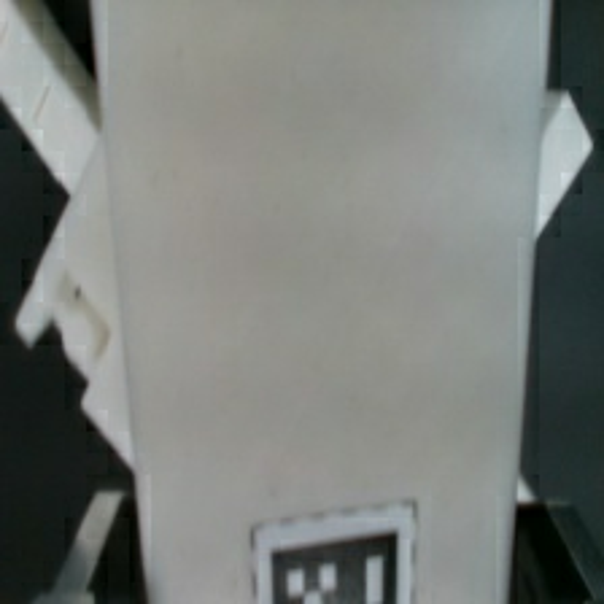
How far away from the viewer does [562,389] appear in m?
0.253

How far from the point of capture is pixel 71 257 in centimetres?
8.6

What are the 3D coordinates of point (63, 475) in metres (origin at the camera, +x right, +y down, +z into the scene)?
(-0.135, 0.056, 0.238)

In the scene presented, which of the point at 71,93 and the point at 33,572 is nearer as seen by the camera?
the point at 71,93

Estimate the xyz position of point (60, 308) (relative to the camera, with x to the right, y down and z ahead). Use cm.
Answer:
(-5.1, 0.1, 8.8)

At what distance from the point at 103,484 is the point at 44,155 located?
0.106 metres

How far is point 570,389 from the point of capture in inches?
9.99

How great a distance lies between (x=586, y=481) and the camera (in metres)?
0.266

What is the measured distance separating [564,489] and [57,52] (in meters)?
0.312

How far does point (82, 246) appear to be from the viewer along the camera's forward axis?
0.086 metres

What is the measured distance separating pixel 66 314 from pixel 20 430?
7.16 inches

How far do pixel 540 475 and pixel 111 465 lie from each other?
254mm

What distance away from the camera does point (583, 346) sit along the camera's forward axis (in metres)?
0.250

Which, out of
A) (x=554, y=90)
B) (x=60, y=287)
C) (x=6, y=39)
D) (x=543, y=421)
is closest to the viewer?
(x=60, y=287)

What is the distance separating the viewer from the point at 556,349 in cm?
24.9

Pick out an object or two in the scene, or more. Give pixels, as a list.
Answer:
- cabinet (311, 270)
- tag (338, 562)

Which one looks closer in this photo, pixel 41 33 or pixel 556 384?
pixel 41 33

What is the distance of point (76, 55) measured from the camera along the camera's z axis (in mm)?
205
